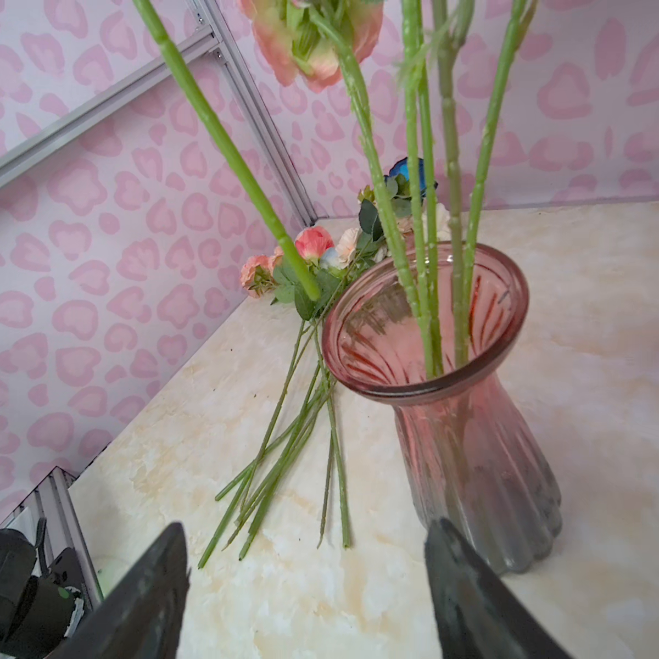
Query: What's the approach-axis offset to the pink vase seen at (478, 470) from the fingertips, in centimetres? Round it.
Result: Roughly 9 centimetres
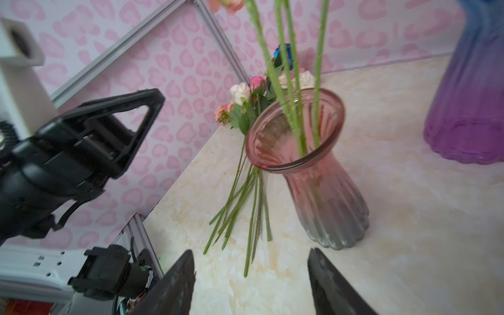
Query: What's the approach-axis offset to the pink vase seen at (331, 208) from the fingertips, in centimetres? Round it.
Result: Roughly 10 centimetres
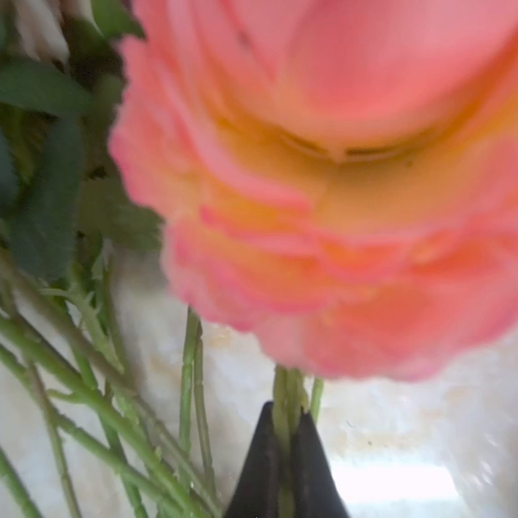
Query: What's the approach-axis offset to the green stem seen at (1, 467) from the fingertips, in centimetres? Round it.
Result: Roughly 2 centimetres
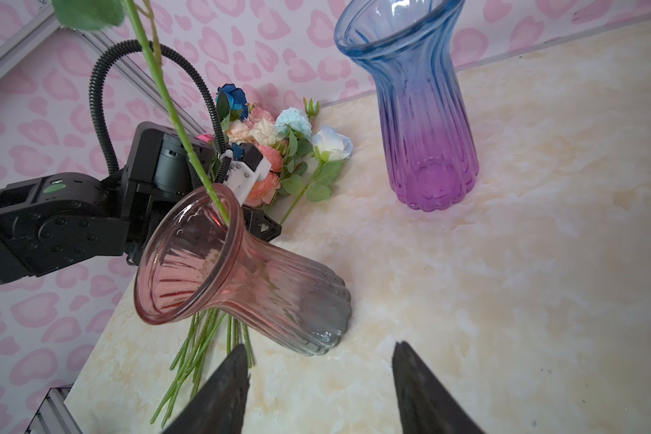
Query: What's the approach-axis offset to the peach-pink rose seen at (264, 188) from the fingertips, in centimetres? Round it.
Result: Roughly 35 centimetres
